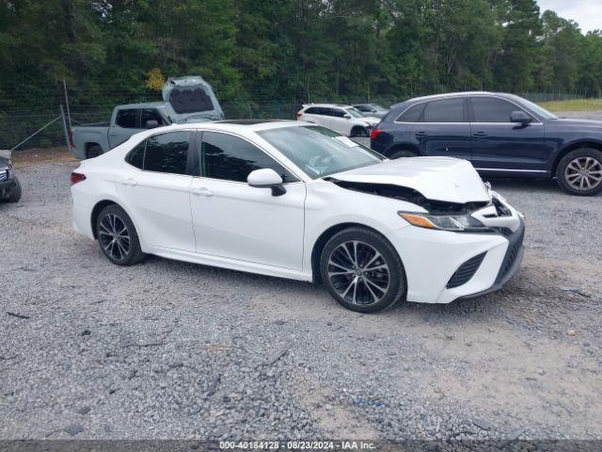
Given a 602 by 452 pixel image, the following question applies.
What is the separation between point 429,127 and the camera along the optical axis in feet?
30.8

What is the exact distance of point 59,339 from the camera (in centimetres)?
408

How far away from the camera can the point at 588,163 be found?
27.4 ft

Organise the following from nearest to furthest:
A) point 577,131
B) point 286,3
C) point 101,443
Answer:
1. point 101,443
2. point 577,131
3. point 286,3

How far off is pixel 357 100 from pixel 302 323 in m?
38.8

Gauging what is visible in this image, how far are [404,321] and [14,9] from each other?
70.1 ft

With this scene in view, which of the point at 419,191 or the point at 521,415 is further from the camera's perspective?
the point at 419,191

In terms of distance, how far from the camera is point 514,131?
28.6 feet

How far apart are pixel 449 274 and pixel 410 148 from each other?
19.5 ft

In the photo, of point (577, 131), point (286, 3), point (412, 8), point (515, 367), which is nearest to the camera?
point (515, 367)

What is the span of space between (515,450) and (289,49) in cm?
3528

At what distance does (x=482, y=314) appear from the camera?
427 centimetres

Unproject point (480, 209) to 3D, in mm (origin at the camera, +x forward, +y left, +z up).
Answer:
(4332, -1443, 133)

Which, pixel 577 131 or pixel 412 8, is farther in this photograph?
pixel 412 8

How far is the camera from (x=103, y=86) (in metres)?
22.3

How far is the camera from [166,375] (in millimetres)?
3523

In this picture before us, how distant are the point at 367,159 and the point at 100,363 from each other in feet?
10.1

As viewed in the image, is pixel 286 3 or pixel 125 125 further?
pixel 286 3

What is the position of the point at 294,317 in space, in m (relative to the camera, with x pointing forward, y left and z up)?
(4.34, 0.05, -0.74)

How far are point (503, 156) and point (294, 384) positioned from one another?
22.2 ft

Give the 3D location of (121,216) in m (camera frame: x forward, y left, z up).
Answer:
(5.66, 1.88, 0.10)

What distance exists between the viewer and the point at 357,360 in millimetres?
3615

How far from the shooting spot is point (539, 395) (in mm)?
3137
